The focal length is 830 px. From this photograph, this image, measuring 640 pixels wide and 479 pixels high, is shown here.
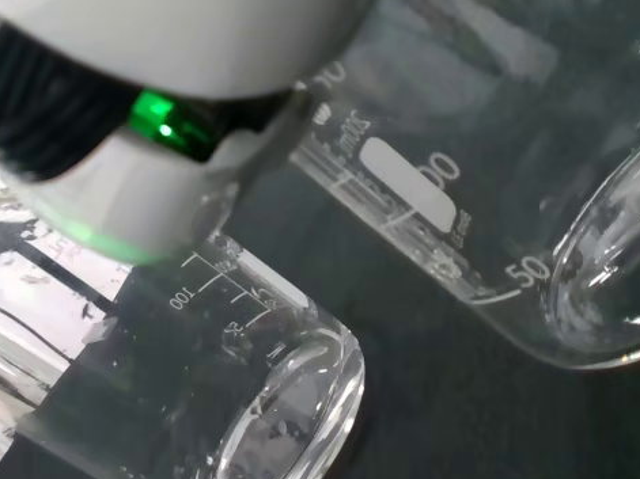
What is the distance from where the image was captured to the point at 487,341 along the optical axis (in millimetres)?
172

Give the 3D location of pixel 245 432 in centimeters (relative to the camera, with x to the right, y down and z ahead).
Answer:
(-1.9, 4.9, 20.8)

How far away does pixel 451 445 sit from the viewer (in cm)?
15.9

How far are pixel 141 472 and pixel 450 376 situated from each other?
0.077m

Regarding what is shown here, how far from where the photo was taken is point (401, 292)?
0.217m

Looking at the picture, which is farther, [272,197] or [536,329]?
[272,197]

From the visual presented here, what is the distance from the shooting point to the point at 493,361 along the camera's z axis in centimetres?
16.6

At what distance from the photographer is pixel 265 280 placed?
0.671ft

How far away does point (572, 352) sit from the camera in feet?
0.488

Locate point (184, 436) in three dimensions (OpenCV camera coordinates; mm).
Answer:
(-33, 48, 201)

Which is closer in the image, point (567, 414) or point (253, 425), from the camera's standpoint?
point (567, 414)

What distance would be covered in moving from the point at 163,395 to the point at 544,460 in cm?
9.4

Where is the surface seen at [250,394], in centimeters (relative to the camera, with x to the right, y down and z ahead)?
(-1.7, 3.9, 20.8)

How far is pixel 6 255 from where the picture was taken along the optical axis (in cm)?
17.0

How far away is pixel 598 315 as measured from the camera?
0.148 m

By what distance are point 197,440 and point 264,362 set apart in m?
0.025

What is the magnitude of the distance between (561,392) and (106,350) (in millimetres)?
100

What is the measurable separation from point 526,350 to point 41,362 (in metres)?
0.102

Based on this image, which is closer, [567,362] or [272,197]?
[567,362]

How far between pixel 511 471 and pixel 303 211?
0.656ft

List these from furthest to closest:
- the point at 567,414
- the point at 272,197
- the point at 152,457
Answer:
the point at 272,197, the point at 152,457, the point at 567,414

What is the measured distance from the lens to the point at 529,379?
0.154 m

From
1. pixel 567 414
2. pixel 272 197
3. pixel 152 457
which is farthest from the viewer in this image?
pixel 272 197
